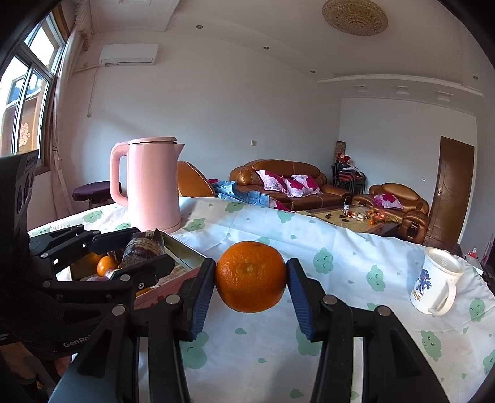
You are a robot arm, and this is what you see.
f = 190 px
[request] To swap the pink kettle and the large orange located at (251, 272), which way should someone at the camera slide the pink kettle, left or right?
[reply] Right
[request] If the pink kettle stays put and the large orange located at (251, 272) is nudged so they touch, which way is the large orange located at (251, 272) nudged, left or right, as the camera sees it?
[reply] Left
[request] With a gradient filter shading the upper part of the frame, which of the pink kettle or the smaller orange located at (105, 263) receives heavier shading?
[reply] The pink kettle
[request] If a sonar at the camera pinged, whose echo would come back first, the smaller orange located at (105, 263) or the pink kettle?
[reply] The smaller orange
